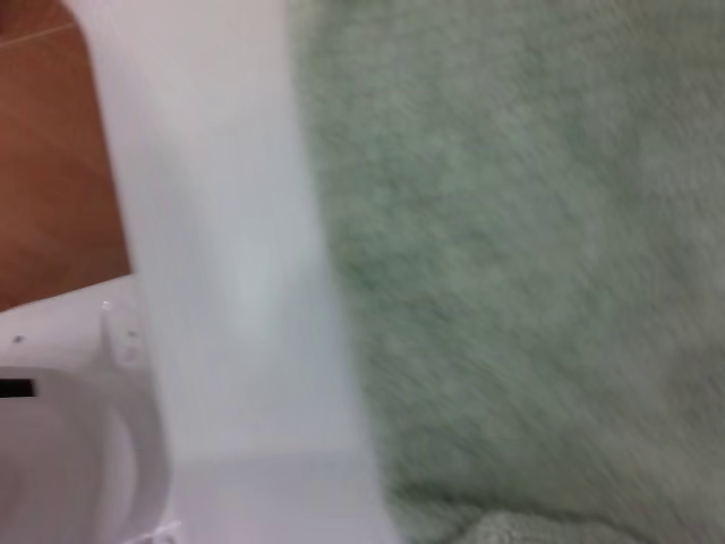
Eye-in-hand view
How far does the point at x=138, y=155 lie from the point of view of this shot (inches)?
10.9 inches.
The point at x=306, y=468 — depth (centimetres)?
25.1 centimetres.
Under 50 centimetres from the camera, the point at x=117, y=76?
Yes.
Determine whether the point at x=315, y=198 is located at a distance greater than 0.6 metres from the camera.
No.
